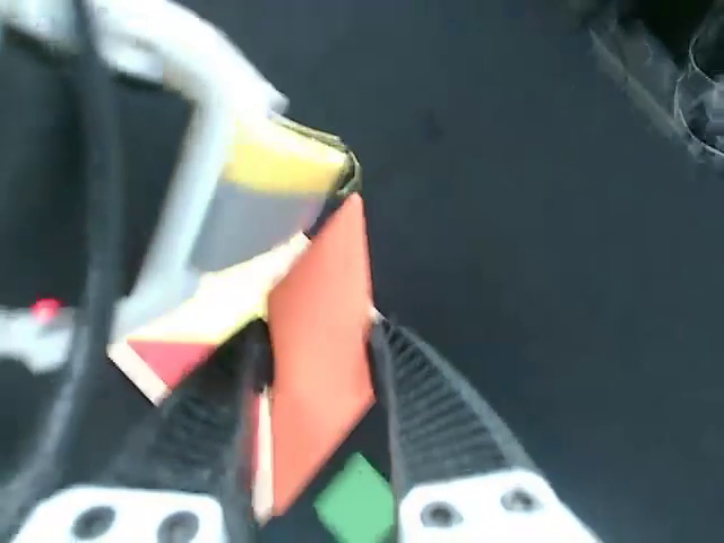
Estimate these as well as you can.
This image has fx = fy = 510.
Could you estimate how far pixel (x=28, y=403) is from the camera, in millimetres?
~240 mm
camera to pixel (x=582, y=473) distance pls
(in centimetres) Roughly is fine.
~31 cm
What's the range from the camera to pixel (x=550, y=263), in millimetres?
~339 mm
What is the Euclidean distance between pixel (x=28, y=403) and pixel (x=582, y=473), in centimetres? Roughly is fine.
~30 cm
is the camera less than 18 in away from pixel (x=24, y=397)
yes
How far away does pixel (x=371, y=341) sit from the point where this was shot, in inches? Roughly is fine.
~5 in
